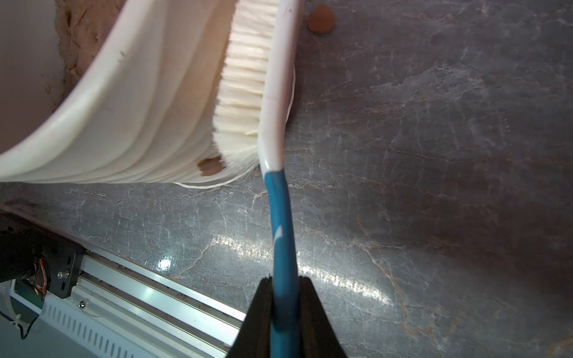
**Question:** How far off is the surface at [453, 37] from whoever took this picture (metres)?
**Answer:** 0.19 metres

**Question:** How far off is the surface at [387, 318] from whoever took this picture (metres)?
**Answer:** 0.19 metres

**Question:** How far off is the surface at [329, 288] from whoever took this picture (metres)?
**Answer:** 0.21 metres

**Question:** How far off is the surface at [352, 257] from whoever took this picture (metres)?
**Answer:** 0.20 metres

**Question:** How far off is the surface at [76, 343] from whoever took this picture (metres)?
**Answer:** 0.28 metres

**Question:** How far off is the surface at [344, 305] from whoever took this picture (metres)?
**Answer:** 0.20 metres

